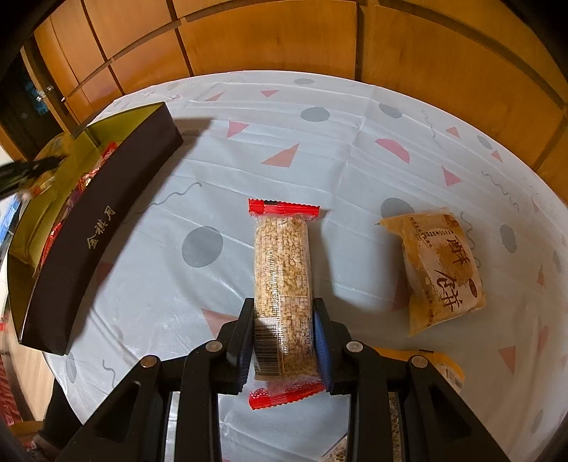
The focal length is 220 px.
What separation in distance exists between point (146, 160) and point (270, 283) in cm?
17.3

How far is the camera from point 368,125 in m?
0.191

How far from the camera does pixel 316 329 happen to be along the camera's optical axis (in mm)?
96

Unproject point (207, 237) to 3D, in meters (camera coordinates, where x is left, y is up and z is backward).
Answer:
(0.053, 0.007, -0.146)

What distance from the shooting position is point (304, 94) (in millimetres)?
228

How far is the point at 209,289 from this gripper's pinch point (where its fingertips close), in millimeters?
48

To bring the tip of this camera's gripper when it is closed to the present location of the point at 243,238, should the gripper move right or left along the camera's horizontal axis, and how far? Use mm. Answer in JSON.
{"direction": "left", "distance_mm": 27}

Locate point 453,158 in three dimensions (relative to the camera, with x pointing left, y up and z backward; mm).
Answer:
(-188, 99, -171)

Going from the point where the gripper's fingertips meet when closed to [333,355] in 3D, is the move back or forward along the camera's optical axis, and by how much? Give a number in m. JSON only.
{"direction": "back", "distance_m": 0.056}

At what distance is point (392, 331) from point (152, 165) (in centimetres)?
24.4

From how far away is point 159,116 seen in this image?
6.33 inches

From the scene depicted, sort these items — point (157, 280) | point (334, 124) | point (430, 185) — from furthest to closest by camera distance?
point (334, 124) > point (430, 185) > point (157, 280)

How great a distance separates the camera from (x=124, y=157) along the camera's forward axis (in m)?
0.142

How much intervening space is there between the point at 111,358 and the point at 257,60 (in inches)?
19.18

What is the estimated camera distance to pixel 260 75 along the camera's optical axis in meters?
0.278

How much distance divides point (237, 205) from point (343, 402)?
5.77 inches

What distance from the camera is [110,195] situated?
5.59 inches

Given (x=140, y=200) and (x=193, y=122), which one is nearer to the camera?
(x=140, y=200)

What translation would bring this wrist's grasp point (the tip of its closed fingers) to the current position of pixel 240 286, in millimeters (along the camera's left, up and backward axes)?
(27, 14, -1)

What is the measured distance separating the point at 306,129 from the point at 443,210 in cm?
14.8

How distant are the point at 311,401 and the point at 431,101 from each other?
420 millimetres

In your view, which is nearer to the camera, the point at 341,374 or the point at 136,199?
the point at 341,374

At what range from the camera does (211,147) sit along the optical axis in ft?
0.629

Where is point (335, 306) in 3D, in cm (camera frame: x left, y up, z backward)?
(-3.1, -3.4, -12.1)

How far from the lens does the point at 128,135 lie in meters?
0.138

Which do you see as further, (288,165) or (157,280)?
(288,165)

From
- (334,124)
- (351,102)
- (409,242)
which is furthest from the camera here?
(351,102)
